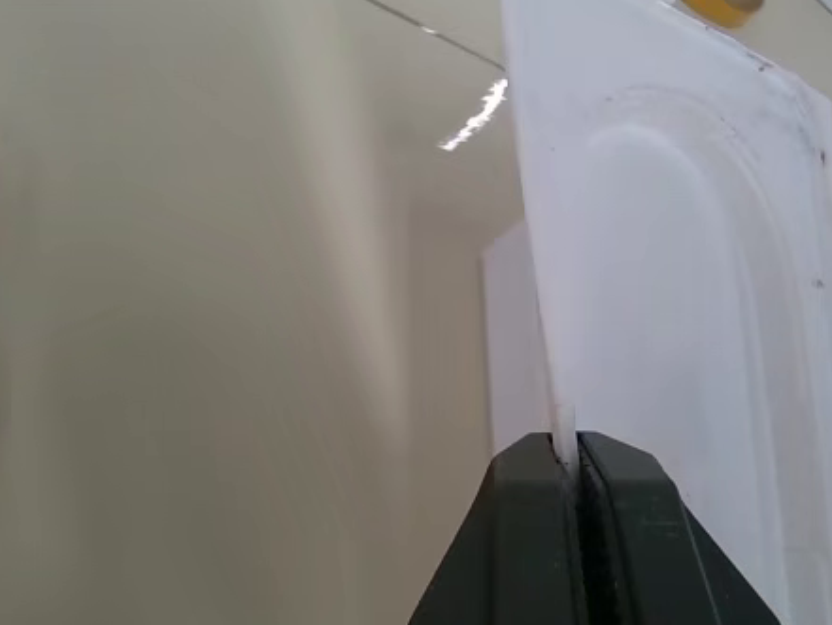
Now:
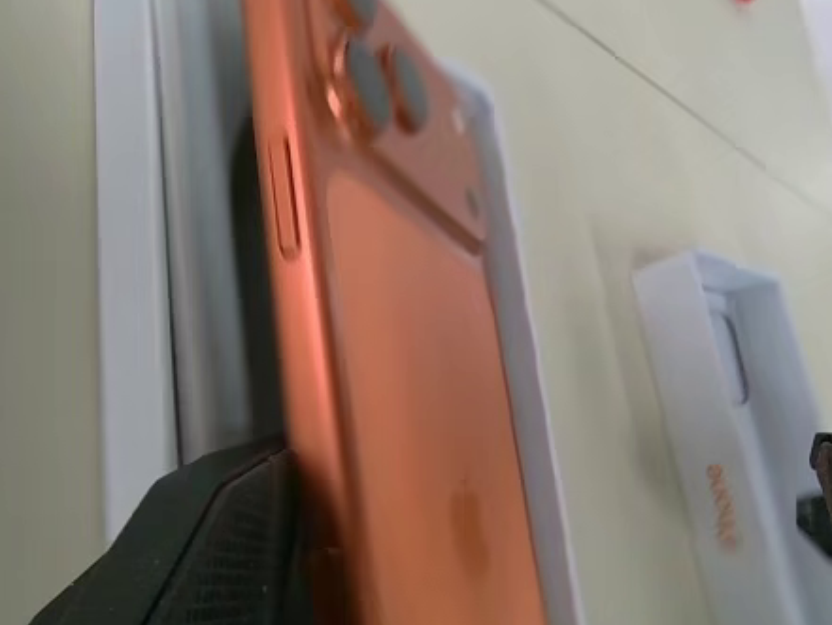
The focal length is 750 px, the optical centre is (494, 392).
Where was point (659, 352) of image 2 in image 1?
out of view
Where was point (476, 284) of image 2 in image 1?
hidden
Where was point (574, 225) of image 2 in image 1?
hidden
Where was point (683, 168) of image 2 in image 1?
out of view
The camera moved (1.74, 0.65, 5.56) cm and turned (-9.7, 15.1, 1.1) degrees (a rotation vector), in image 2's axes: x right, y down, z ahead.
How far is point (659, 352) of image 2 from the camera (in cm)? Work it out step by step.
Same point in image 1: out of view, so can't triangulate
Estimated depth ≈ 27.1 cm
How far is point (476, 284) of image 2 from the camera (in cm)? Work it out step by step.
Same point in image 1: hidden, so can't triangulate
Estimated depth ≈ 15.4 cm
